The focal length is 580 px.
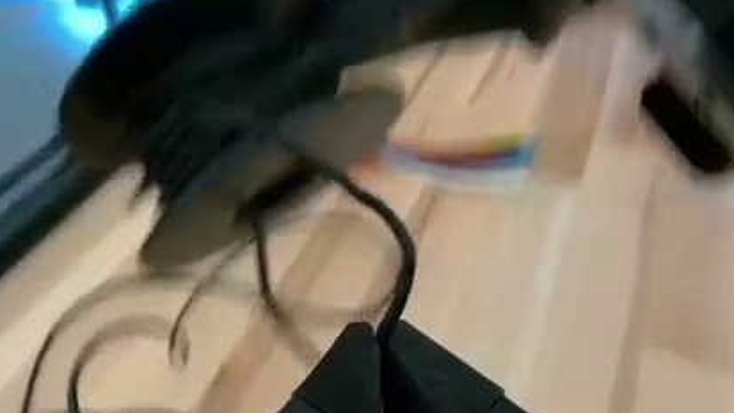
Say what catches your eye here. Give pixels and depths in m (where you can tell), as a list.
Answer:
- wire (398,301)
- spool (219,102): 0.119 m

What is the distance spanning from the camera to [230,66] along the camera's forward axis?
12.3 cm

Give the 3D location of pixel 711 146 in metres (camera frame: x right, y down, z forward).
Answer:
(0.087, -0.015, 0.156)

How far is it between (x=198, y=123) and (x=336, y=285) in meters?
0.20

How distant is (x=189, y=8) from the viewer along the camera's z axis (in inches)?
4.58

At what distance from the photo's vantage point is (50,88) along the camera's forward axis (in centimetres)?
200.0

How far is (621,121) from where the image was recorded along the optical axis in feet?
1.39

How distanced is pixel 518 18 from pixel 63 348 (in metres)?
0.24

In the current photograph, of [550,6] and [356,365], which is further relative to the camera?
[550,6]

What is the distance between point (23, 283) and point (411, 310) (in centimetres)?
20.8

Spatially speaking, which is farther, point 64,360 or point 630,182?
point 630,182

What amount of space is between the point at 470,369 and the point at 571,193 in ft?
1.01

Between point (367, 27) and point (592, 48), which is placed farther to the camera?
point (592, 48)

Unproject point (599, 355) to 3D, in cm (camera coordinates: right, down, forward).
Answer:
(10.9, 7.1, 27.8)

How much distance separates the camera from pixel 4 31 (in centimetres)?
231.3

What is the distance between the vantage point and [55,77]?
2054mm

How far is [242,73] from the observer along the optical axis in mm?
124

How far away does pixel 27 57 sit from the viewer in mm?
2157
